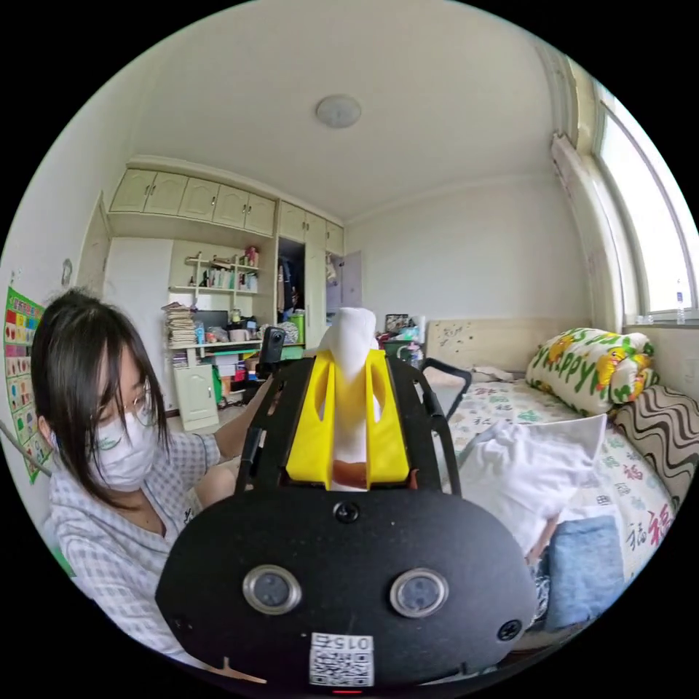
> what is the distance from camera to the point at (237, 388) minus the distance to the point at (212, 352)
No need to be exact. Reply in plain English.
The point at (237, 388) is 0.5 metres farther back.
> The point at (474, 251) or the point at (174, 333): which one is farther away from the camera? Reply in plain English.
Probably the point at (474, 251).
> Camera distance of the point at (429, 293)? No need to be exact. Reply in plain English.
Roughly 2.6 metres.
> Distance of the point at (429, 307) from the lens? No need to be exact. Reply in plain English.
Roughly 2.6 metres from the viewpoint.
